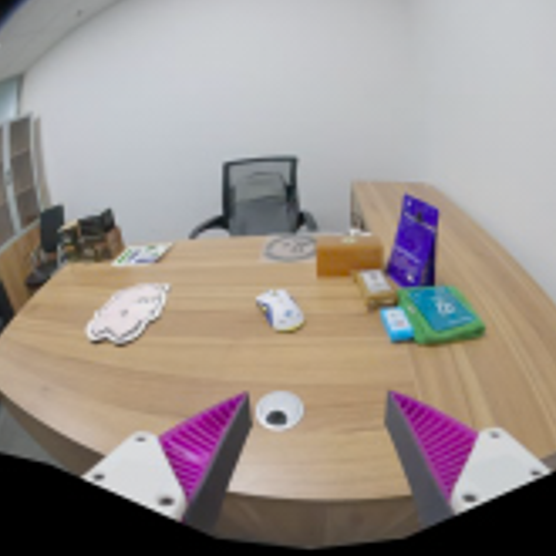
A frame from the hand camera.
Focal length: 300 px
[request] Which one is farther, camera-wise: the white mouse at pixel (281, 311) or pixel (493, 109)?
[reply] Pixel (493, 109).
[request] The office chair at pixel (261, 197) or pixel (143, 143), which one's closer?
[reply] The office chair at pixel (261, 197).
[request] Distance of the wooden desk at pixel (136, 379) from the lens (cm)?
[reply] About 45.0 cm.
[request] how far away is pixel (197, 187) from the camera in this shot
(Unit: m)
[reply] About 2.003 m.
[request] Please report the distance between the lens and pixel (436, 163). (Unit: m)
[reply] About 1.353 m.
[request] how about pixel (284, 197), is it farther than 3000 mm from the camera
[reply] No.
